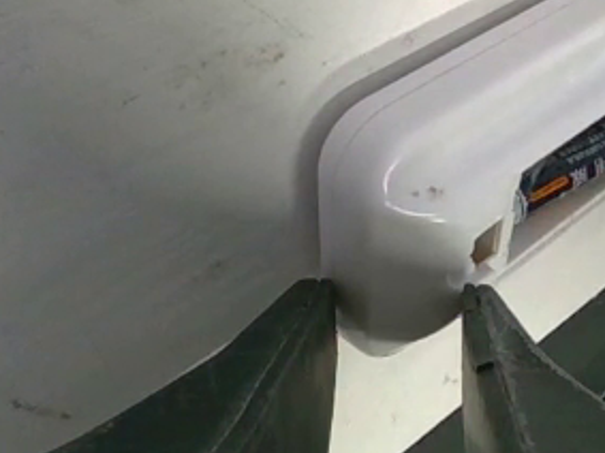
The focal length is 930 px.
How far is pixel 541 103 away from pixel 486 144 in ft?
0.04

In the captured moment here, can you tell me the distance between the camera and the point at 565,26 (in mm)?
147

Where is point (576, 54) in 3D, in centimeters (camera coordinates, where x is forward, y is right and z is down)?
(14.5, 4.4, -2.8)

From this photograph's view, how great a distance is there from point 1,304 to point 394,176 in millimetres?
53

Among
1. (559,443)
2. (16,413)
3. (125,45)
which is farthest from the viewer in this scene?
(16,413)

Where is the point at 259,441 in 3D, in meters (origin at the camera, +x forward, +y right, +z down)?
(0.085, -0.003, 0.019)

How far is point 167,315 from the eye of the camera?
5.45 inches

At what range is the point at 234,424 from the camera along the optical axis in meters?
0.09

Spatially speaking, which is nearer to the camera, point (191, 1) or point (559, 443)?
point (559, 443)

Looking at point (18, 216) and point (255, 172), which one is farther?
point (255, 172)

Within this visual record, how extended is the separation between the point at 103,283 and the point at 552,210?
0.08 metres

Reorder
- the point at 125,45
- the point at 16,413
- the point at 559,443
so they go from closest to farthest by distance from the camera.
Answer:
the point at 559,443 → the point at 125,45 → the point at 16,413

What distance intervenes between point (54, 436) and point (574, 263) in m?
0.15

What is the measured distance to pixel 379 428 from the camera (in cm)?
20.9

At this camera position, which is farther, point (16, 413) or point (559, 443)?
point (16, 413)

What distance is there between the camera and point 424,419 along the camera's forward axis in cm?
22.2

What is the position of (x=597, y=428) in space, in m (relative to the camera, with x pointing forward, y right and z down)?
(0.084, 0.028, 0.019)

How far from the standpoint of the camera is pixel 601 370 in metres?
0.30

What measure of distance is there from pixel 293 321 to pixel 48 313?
0.03 m

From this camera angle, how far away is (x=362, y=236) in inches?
5.35

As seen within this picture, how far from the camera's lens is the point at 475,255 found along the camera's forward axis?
0.467 ft

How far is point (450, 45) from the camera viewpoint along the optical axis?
0.15 metres

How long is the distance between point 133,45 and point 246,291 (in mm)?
51
